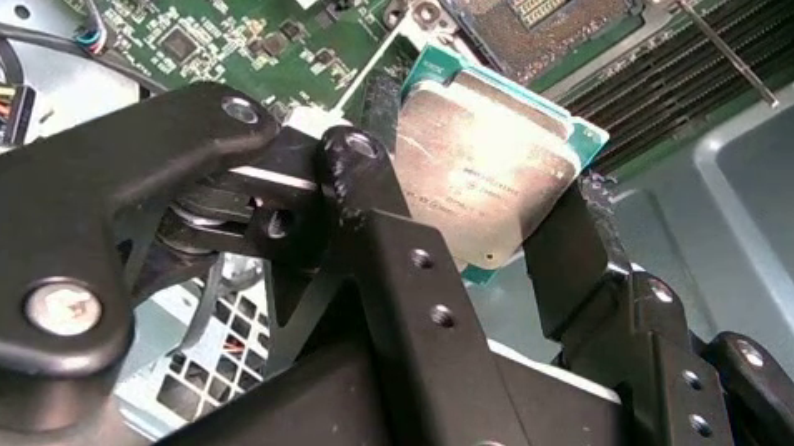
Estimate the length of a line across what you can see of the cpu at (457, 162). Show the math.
Actual size ≈ 3.9 cm
Opposite edges: (395, 129), (548, 211)
Size in the image = √((548 - 395)² + (211 - 129)²) = 174 px
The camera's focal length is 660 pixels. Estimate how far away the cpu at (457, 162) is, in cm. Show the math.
Distance from the camera = focal length × actual size / size in the image = 660 × 3.9 / 174 = 14.8 cm
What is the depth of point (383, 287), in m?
0.082
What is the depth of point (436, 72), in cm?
14.2
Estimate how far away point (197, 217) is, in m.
0.107
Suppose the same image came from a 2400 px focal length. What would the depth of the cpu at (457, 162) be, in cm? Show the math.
Distance from the camera = focal length × actual size / size in the image = 2400 × 3.9 / 174 = 53.8 cm
